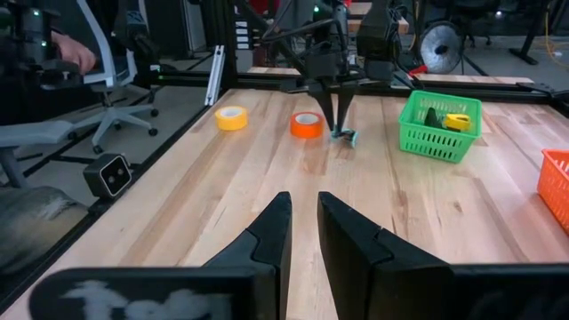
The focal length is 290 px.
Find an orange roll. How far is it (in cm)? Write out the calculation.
Position in the image: (307, 121)
Endpoints: (291, 125), (323, 125)
Apparent size = 323 - 291 = 32 px
True size ~ 5.8 cm
Depth = focal length * true size / apparent size = 290 * 5.8 / 32 = 52.6 cm
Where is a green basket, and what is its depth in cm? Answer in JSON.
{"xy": [439, 143], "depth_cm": 43.5}
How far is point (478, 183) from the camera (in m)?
0.404
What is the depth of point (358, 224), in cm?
7.7
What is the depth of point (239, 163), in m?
0.463
